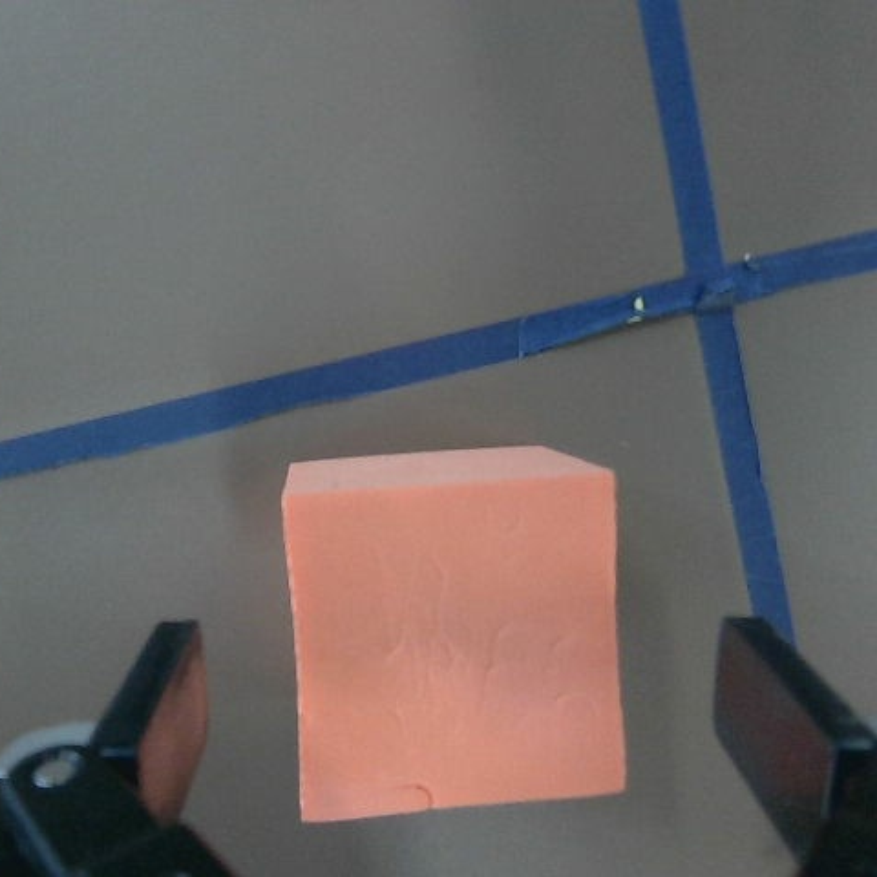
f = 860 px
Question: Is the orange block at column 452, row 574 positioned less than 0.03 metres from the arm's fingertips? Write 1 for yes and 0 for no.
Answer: 1

